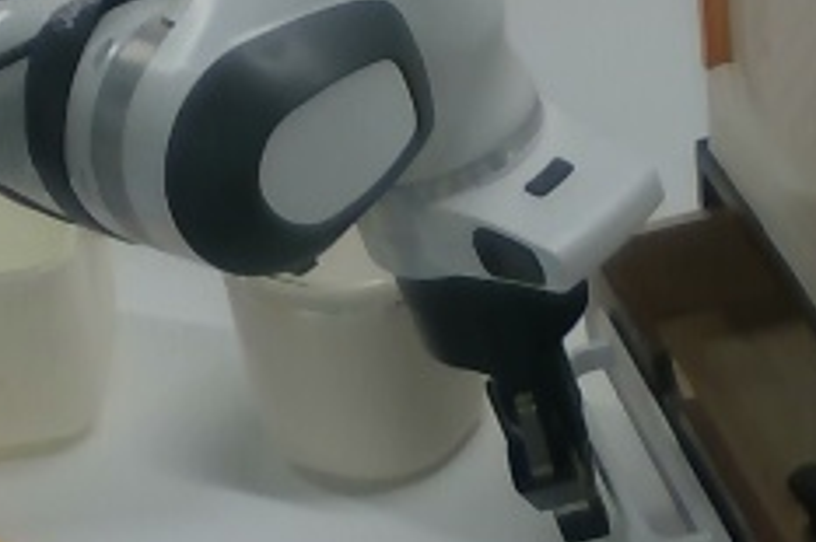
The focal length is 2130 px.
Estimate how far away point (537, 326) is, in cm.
86.0
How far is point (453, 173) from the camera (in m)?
0.804
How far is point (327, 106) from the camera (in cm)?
73.0
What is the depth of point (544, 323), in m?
0.860
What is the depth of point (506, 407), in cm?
87.7
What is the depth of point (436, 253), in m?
0.823
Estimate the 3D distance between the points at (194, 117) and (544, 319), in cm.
20.2
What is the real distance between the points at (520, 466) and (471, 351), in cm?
5.3
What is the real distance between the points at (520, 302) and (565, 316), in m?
0.026
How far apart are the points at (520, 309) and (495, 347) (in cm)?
2.0
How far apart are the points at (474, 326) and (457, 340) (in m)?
0.012
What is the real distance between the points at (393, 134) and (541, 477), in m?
0.185
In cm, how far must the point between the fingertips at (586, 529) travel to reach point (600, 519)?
1.5
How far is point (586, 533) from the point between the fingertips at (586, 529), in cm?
1.7
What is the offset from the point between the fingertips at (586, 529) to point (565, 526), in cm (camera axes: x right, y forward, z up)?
-1.1, -2.1, 0.3
